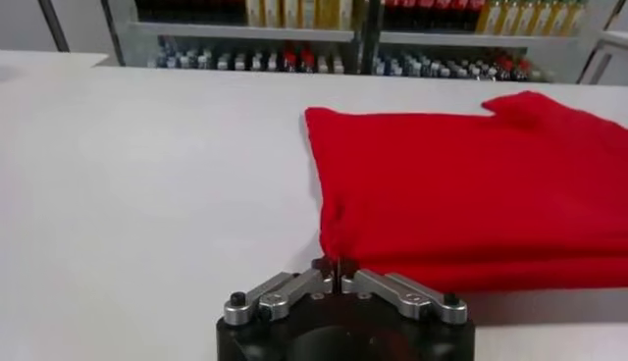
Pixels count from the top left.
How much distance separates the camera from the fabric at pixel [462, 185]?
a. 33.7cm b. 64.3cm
a. 33.7cm

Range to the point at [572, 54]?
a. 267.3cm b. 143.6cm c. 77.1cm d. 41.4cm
b. 143.6cm

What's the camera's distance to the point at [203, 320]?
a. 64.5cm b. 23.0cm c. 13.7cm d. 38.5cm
b. 23.0cm

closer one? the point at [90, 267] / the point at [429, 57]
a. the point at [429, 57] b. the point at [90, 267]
b. the point at [90, 267]

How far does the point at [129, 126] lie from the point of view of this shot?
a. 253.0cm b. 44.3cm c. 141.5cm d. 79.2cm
b. 44.3cm

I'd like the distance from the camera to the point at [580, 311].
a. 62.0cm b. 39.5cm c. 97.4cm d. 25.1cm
d. 25.1cm

